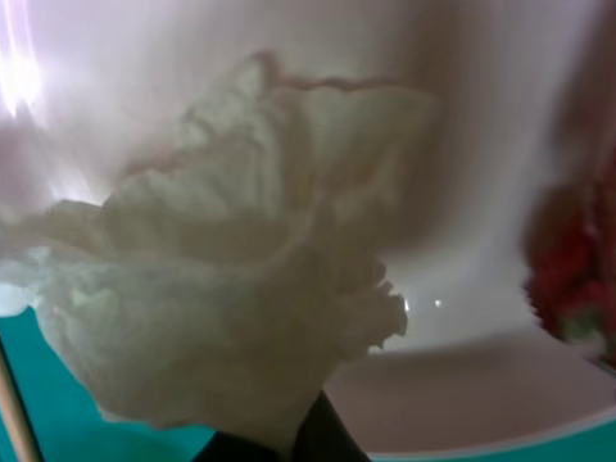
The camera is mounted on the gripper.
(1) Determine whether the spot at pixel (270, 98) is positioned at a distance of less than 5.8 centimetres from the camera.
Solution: Nope.
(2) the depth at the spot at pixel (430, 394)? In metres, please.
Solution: 0.120 metres, roughly.
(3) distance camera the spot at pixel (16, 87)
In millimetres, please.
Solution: 94 millimetres, roughly.
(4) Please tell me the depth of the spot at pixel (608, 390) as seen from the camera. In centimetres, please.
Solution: 10.9 centimetres or so.
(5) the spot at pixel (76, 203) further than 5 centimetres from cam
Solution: Yep.
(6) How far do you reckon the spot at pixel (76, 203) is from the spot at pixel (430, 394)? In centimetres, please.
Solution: They're about 11.0 centimetres apart.
